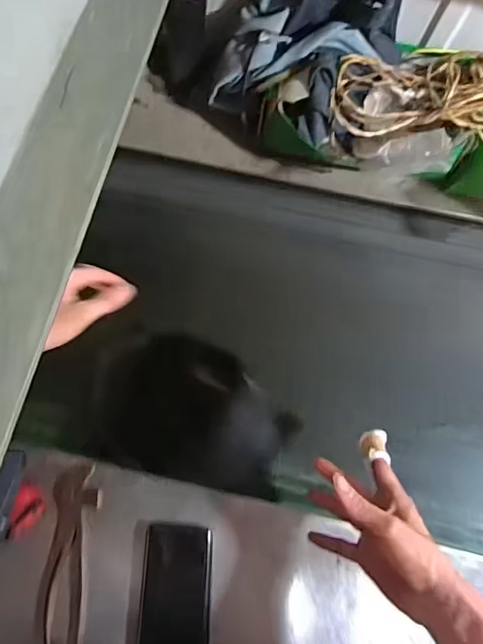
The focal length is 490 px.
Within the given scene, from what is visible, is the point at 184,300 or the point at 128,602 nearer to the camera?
the point at 128,602

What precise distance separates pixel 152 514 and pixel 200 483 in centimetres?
6.9

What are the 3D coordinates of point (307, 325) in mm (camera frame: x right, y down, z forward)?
(99, 2, 774)

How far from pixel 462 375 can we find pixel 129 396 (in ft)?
1.660

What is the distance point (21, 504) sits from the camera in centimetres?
55.9

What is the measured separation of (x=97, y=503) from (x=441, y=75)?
0.787 m

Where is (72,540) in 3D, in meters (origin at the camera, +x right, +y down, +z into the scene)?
(-0.203, 0.256, 0.604)

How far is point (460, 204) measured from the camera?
0.838 meters

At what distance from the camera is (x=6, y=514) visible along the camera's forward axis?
1.364 ft

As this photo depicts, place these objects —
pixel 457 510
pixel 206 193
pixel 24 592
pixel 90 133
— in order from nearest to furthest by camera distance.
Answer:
pixel 90 133 → pixel 24 592 → pixel 457 510 → pixel 206 193

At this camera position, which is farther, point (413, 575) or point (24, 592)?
point (24, 592)

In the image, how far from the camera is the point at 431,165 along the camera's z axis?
687 millimetres

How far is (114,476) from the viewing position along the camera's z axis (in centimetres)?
62.9

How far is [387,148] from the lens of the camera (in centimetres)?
69.3

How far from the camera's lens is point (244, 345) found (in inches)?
29.31

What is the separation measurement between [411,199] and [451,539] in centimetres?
51.2

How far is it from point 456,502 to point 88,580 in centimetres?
47.1

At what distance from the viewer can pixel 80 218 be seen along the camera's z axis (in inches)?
12.65

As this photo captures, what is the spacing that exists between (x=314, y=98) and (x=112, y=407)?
21.28 inches

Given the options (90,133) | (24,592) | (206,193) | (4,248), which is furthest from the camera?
(206,193)

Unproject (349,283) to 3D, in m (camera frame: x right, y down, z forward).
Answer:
(0.167, -0.063, 0.782)

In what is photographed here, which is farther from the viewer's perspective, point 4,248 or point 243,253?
point 243,253

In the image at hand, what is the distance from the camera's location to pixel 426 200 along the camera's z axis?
2.791ft
